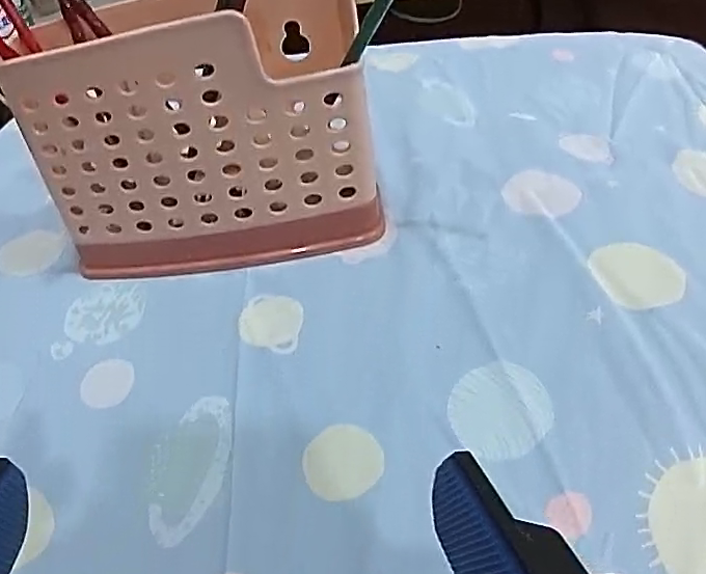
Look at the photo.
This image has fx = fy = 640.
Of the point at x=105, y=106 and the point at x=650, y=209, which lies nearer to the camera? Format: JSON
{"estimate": "point at x=105, y=106"}
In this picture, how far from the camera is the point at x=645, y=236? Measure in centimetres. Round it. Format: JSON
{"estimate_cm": 33}
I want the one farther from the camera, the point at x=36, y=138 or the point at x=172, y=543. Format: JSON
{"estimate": "point at x=36, y=138"}
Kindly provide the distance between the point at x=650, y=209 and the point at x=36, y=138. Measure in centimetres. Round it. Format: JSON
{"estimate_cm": 35}
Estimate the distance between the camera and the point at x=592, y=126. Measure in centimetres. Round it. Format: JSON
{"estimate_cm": 42}
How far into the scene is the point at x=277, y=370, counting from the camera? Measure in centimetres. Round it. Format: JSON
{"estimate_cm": 30}
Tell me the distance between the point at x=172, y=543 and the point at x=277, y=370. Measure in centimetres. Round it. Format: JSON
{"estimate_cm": 9}
